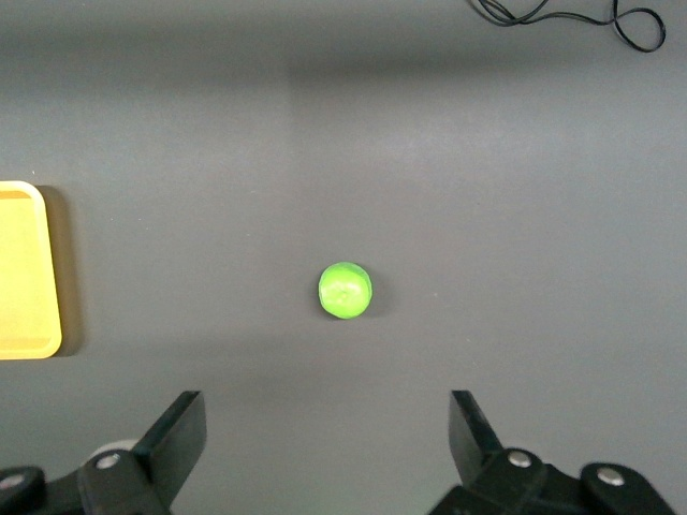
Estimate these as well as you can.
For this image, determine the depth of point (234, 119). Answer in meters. It's roughly 0.595 meters from the lens.
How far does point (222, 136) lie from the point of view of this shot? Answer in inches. Point (222, 136) sits about 23.5 inches away.
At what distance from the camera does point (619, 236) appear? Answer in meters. 0.598 meters.
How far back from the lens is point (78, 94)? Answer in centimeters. It's about 59.7 centimeters away.
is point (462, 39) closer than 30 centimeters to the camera No.
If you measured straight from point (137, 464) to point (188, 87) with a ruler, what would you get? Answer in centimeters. approx 59.2 centimeters
